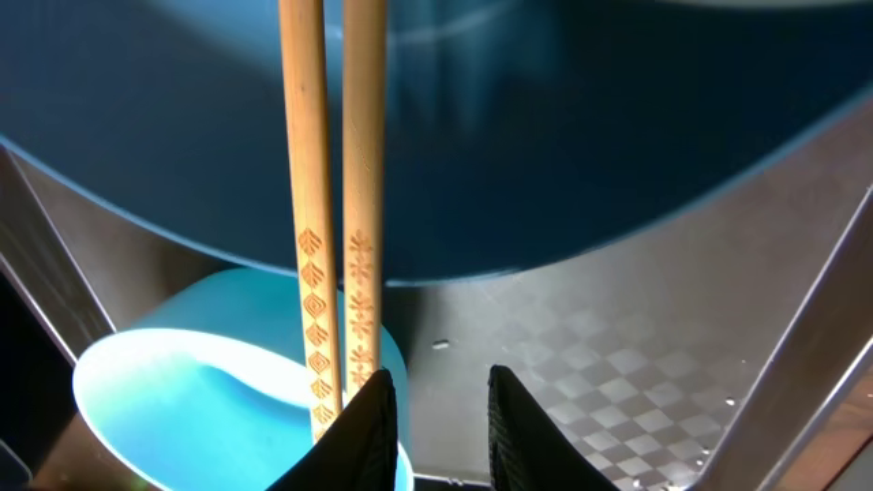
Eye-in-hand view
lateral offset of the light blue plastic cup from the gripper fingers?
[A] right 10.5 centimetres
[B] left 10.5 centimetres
B
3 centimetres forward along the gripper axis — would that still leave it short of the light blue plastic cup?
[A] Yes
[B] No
A
